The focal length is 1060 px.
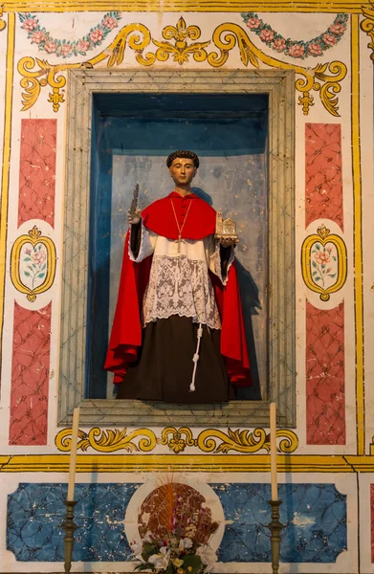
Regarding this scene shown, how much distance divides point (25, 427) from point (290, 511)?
1.38 metres

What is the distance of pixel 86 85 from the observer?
5680mm

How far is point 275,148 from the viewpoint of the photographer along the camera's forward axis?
562cm

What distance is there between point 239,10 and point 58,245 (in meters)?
1.62

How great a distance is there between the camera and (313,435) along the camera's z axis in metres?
5.31

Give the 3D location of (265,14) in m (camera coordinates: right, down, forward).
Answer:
(0.43, -1.48, 5.76)

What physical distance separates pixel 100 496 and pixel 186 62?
2.33m

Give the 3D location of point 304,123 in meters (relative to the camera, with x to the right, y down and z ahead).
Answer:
(0.63, -0.87, 5.65)

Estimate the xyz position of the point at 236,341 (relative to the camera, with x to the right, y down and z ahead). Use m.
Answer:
(0.26, 0.28, 5.50)

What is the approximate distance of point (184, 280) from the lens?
5562mm

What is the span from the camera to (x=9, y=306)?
5.45m

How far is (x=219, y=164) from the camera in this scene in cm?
611

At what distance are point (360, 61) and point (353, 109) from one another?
10.8 inches

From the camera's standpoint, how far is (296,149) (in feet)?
18.4

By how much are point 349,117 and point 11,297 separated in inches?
79.7

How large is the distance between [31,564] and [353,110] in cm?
287

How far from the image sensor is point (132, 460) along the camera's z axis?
5.24 m

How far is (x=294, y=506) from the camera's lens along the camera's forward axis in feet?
17.0
